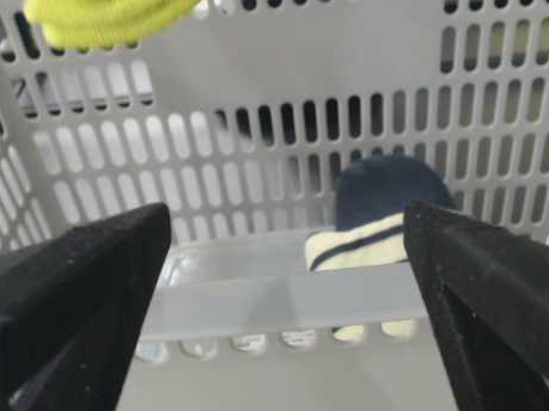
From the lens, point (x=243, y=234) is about 54.8 cm away.
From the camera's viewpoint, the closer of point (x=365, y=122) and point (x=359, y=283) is point (x=359, y=283).
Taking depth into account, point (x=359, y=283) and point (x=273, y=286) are 2.6 cm apart.
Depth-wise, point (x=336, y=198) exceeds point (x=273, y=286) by 24.8 cm.
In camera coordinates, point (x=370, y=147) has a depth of 52.1 cm.
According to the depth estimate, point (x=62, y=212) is 54.3 cm from the camera.
